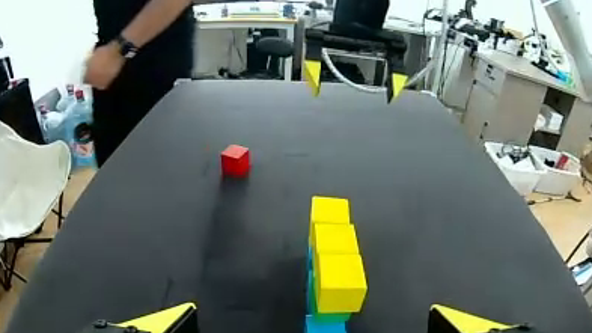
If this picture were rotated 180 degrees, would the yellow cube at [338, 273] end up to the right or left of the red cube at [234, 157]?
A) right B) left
B
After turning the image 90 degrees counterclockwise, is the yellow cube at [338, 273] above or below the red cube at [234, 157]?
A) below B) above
B
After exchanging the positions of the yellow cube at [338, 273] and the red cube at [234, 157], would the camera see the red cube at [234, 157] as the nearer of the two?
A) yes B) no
A
